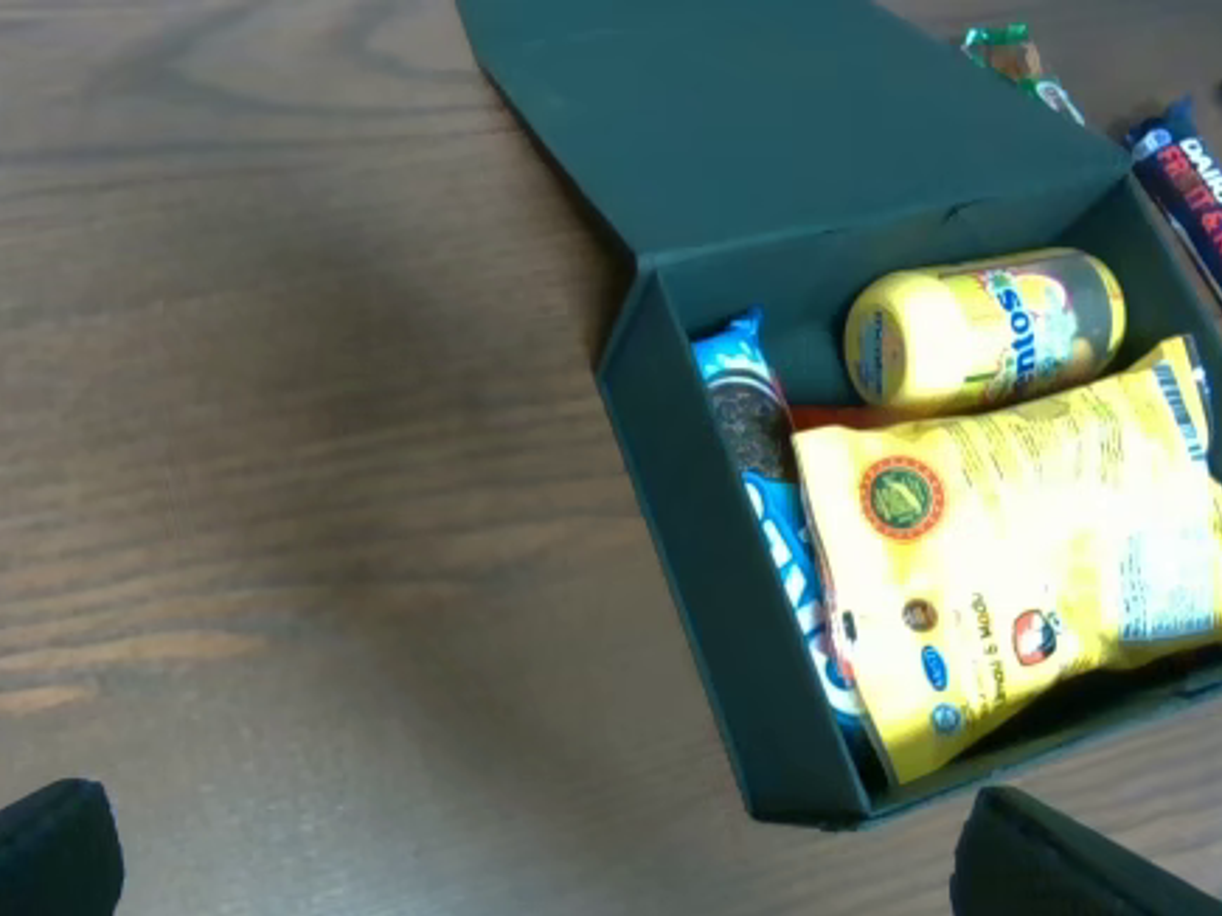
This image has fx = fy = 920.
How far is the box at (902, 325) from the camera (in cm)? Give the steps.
True size ≈ 21.1 cm
Edges: (616, 429), (1161, 233)
Size in pixels = sqrt((1161 - 616)^2 + (429 - 233)^2) = 579 px
Distance from the camera = focal length * true size / size in pixels = 920 * 21.1 / 579 = 33.5 cm
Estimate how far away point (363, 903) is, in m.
0.301
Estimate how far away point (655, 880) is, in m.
0.316
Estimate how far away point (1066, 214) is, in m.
0.351
